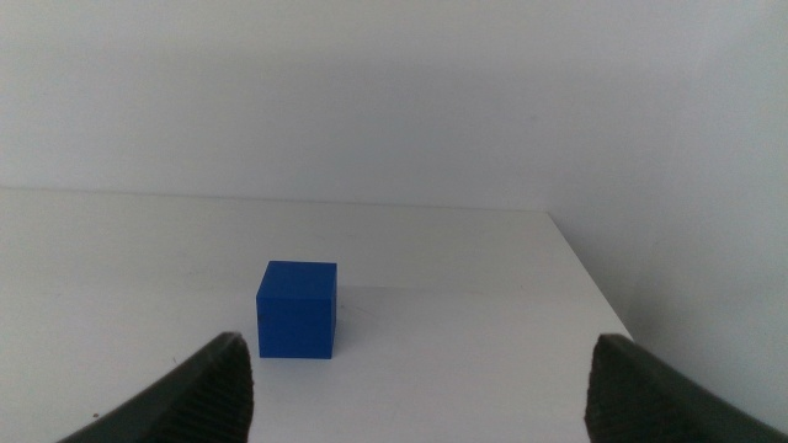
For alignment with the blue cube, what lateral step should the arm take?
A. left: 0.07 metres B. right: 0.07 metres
A
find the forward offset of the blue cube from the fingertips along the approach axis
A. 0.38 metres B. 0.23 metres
B
